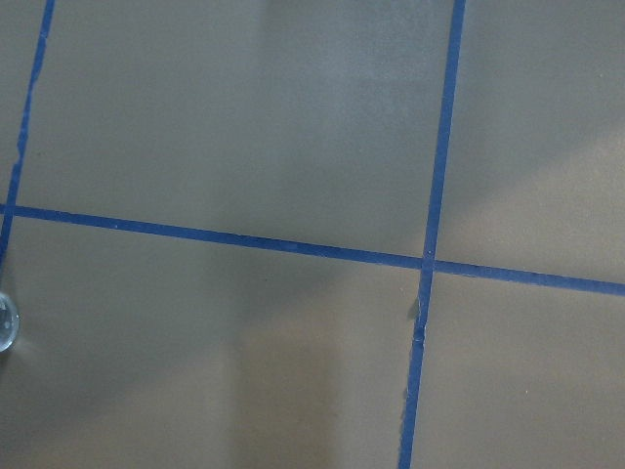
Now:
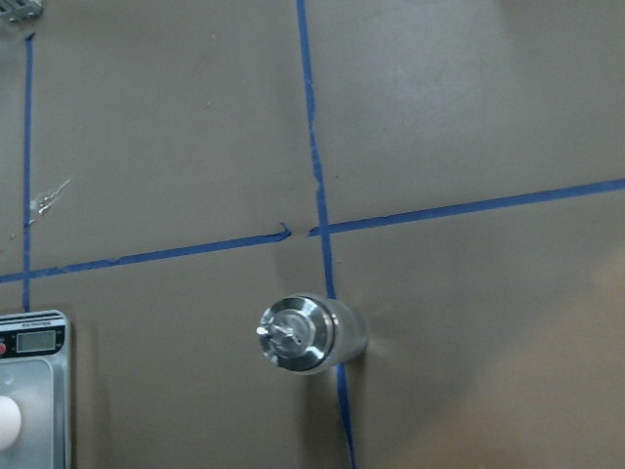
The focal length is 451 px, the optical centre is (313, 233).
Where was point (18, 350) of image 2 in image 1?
out of view
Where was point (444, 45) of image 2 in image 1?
[192, 40]
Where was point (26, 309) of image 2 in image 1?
out of view
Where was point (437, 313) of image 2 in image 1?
[90, 330]
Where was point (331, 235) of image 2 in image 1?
[14, 218]
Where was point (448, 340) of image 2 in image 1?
[91, 361]
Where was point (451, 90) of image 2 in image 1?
[181, 94]
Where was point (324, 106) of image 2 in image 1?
[51, 69]
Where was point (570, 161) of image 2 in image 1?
[266, 211]
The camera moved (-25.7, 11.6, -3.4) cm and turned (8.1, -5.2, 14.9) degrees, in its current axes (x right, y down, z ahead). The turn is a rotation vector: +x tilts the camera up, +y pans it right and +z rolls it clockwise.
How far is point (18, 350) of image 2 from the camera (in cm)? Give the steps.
Match in image 1: out of view, so can't triangulate
Depth ≈ 53.1 cm
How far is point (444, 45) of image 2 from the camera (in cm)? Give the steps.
Match in image 1: (192, 40)
Lens distortion: small
Corrected for the turn = (192, 40) rotated by (-8.1, 5.2, -14.9) degrees = (204, 144)
Disparity in x = 204 − 444 = -240 px
Pixels from centre = 204 − 313 = -109 px
Depth = (focal length × move right − pixels from centre × move ahead) ÷ disparity = (451 × (-25.7) − (-109) × (-3.4)) ÷ (-240) = (-11590.7 − 370.6) ÷ (-240) = -11961.3 ÷ (-240) = 49.8 cm
